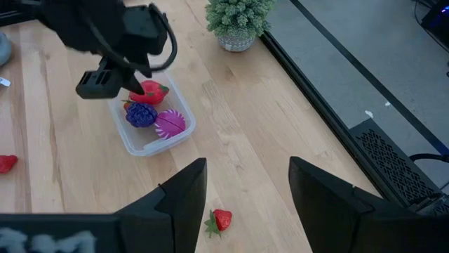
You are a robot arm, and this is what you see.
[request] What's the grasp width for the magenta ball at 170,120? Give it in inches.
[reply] About 2.0 in.
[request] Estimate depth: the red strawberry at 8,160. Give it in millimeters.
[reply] About 386 mm.
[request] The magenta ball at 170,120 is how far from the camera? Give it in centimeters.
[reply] About 39.4 cm.
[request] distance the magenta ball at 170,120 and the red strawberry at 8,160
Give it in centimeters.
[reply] About 28.5 cm.
